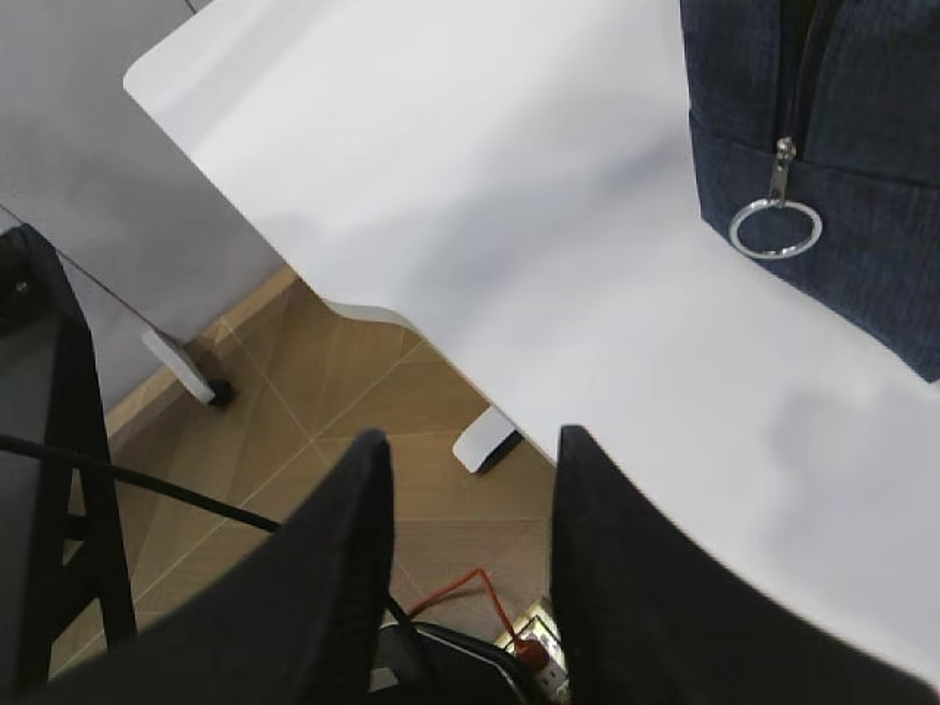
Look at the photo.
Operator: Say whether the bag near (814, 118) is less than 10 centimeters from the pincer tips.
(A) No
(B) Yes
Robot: A
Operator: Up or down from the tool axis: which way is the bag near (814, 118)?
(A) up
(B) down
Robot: A
